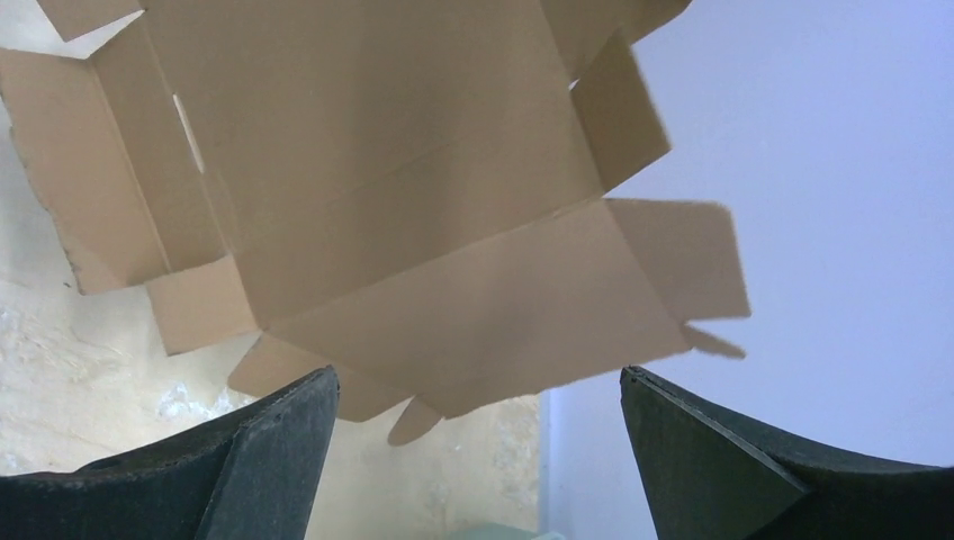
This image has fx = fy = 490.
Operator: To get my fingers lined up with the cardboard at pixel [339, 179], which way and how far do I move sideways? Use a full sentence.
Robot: The side-to-side move that centers the gripper on the cardboard at pixel [339, 179] is 0.089 m to the left.
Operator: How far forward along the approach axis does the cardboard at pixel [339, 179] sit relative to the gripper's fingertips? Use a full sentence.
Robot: The axial distance from the jaws to the cardboard at pixel [339, 179] is 0.169 m.
